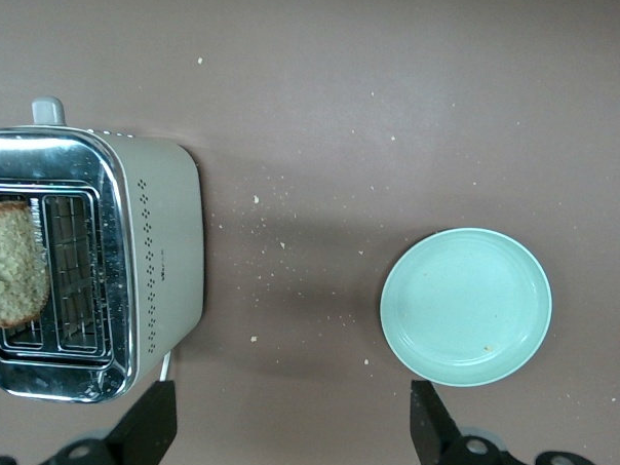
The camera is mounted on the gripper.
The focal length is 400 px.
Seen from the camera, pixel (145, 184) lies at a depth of 0.365 meters.
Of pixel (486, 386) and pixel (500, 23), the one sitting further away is pixel (486, 386).
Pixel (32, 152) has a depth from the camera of 0.327 meters.
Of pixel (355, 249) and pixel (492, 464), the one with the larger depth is pixel (355, 249).
